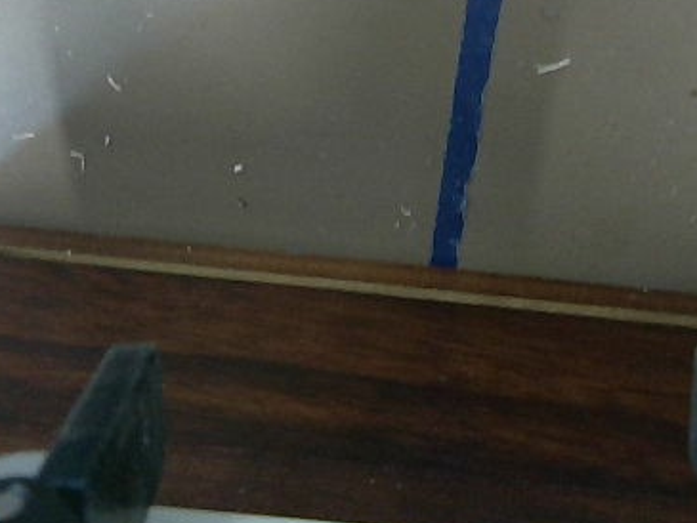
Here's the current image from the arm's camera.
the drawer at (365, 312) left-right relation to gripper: Left.
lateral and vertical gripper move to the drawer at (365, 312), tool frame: 0.5 inches left and 1.7 inches down.
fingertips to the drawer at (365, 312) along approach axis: 4.8 inches.
